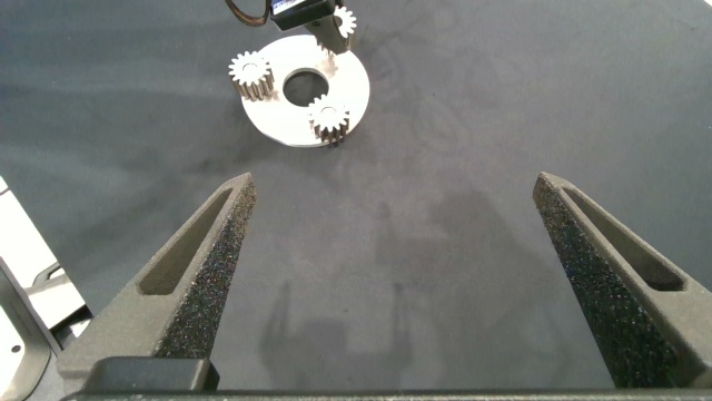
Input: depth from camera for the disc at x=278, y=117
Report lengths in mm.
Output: About 378 mm.
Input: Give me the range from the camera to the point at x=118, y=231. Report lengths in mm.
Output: About 340 mm.
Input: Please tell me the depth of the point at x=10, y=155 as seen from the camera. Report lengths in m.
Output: About 0.355 m.
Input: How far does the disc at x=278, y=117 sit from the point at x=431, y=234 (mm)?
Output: About 198 mm.
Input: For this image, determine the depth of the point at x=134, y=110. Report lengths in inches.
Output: About 14.9 in.
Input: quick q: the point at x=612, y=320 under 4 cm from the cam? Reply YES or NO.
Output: NO.
